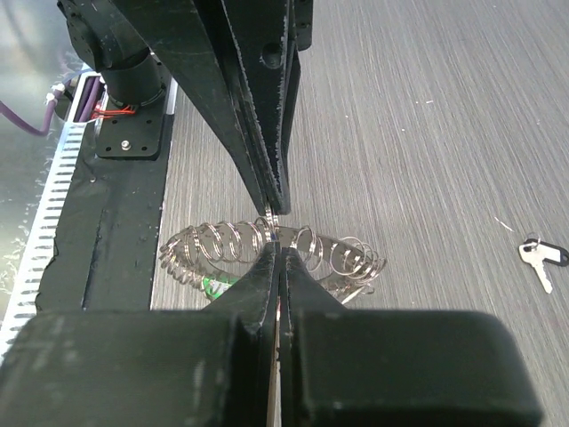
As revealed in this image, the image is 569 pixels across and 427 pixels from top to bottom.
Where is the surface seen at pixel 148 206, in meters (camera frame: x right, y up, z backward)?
(-0.146, 0.007, -0.371)

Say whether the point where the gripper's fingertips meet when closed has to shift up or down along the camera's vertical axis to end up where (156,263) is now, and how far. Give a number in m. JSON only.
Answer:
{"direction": "down", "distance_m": 0.032}

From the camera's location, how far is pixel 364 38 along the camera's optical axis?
51.7cm

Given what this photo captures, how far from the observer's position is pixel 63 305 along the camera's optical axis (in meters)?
0.317

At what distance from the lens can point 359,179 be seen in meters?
0.400

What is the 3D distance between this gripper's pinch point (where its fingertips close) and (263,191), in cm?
3.1

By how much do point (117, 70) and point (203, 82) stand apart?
308 millimetres

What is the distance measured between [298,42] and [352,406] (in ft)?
0.563

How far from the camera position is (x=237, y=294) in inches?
3.57

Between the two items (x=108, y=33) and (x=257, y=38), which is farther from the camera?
(x=108, y=33)

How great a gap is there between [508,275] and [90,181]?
454mm

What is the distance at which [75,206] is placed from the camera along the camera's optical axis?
0.365 metres

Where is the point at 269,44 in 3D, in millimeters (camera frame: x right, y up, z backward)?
(-5, 55, -113)

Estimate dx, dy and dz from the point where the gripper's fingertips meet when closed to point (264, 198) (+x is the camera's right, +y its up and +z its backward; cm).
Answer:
(-0.7, 2.5, -1.4)

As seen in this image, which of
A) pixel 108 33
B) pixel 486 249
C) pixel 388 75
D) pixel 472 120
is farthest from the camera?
pixel 388 75

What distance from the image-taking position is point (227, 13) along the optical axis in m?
0.101

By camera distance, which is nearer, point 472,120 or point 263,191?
point 263,191

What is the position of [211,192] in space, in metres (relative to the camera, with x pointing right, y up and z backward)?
(-0.082, 0.022, -0.382)

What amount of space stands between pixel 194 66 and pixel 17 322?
0.323m

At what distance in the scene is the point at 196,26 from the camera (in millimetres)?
103

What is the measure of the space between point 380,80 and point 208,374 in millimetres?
505

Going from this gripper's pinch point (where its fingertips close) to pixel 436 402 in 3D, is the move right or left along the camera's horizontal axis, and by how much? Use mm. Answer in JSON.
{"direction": "right", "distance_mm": 16}

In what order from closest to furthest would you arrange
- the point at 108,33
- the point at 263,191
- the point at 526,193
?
1. the point at 263,191
2. the point at 108,33
3. the point at 526,193

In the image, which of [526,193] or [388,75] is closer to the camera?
[526,193]

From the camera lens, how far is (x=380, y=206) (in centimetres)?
38.5

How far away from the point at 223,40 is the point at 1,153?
41.2 centimetres

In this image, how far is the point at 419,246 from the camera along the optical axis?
1.195 ft
